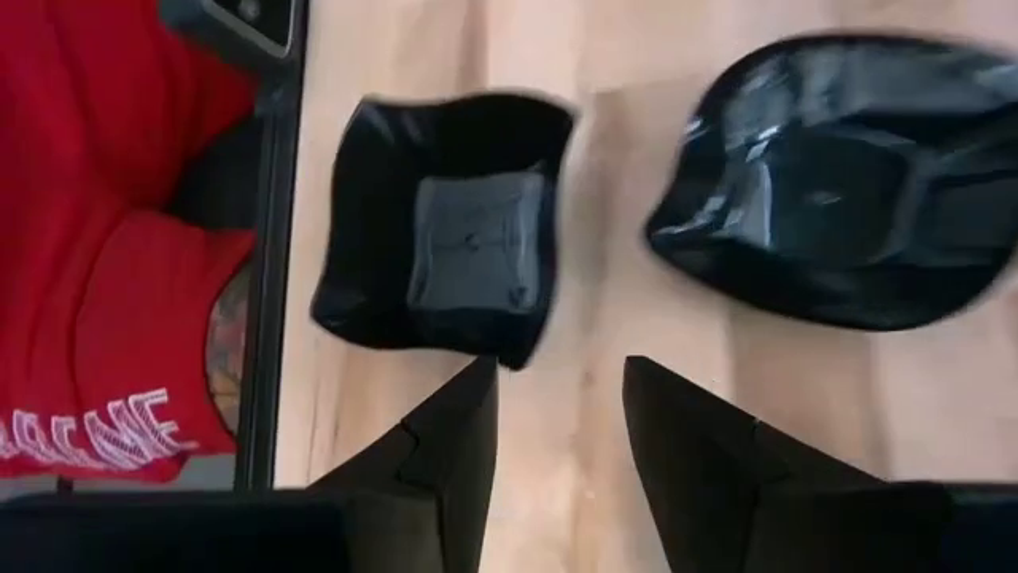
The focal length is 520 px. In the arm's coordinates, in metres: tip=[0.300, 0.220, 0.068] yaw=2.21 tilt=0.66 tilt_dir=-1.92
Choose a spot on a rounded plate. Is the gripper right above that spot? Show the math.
Rounded plate: pixel (842, 180)
Spot straight below the gripper: (636, 376)
Error right in the picture ≈ 0.064 m
Error up in the picture ≈ 0.058 m
Picture right, in the arm's axes = (cos(yaw), sin(yaw)) = (cos(2.21), sin(2.21)) = (-0.597, 0.803)
Picture up, in the arm's axes = (-sin(yaw), cos(yaw)) = (-0.803, -0.597)
Move = error right × picture right + error up × picture up = 0.064 × (-0.597, 0.803) + 0.058 × (-0.803, -0.597) = (-0.085, 0.017) m
New position = tip + move = (0.300, 0.220) + (-0.085, 0.017) = (0.215, 0.237) m
Distance to move = √((-0.085)² + 0.017²) = 0.087 m
Lined up (within 0.02 m)? 0.087 ≥ 0.02, so no
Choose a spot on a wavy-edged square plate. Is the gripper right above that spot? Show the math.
Wavy-edged square plate: pixel (449, 226)
Spot straight below the gripper: (636, 376)
Error right in the picture ≈ -0.068 m
Error up in the picture ≈ 0.057 m
Picture right, in the arm's axes = (cos(yaw), sin(yaw)) = (cos(2.21), sin(2.21)) = (-0.597, 0.803)
Picture up, in the arm's axes = (-sin(yaw), cos(yaw)) = (-0.803, -0.597)
Move = error right × picture right + error up × picture up = -0.068 × (-0.597, 0.803) + 0.057 × (-0.803, -0.597) = (-0.005, -0.089) m
New position = tip + move = (0.300, 0.220) + (-0.005, -0.089) = (0.295, 0.131) m
Distance to move = √((-0.005)² + (-0.089)²) = 0.089 m
Lined up (within 0.02 m)? 0.089 ≥ 0.02, so no
